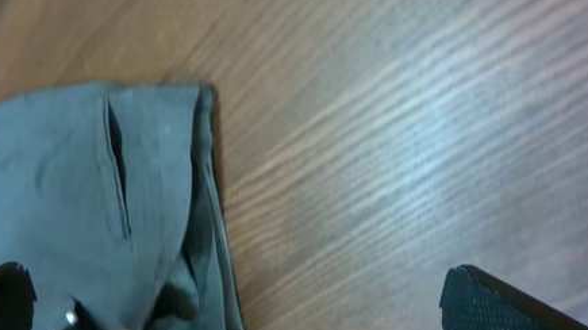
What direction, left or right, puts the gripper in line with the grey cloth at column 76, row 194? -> left
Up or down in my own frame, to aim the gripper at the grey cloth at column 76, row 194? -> down
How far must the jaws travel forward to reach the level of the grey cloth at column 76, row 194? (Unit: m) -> about 0.310 meters
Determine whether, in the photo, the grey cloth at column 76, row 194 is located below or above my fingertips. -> above
